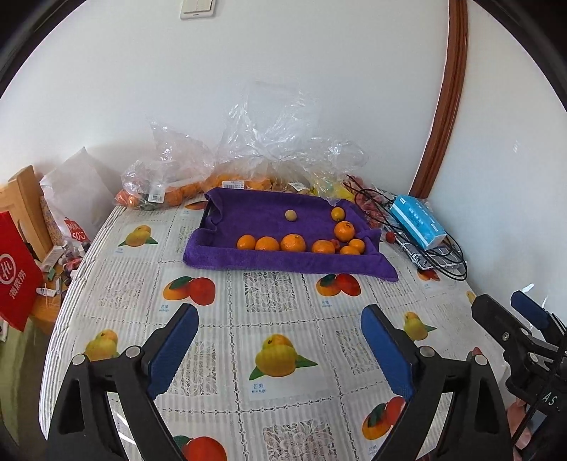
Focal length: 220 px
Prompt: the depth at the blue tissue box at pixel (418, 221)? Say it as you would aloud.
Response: Forty-seven centimetres

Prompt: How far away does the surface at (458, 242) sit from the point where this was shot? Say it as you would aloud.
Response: Fifty-four centimetres

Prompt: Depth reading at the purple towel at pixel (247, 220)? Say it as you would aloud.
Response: Forty-six centimetres

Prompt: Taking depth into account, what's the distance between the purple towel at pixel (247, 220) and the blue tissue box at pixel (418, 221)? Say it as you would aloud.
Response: Forty-two centimetres

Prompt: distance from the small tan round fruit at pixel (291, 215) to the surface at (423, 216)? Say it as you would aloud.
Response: Thirty-four centimetres

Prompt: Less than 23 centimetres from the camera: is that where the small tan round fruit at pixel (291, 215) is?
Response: No

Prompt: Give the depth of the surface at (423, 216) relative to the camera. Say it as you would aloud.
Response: Forty-six centimetres

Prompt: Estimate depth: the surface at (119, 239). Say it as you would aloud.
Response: Thirty-five centimetres

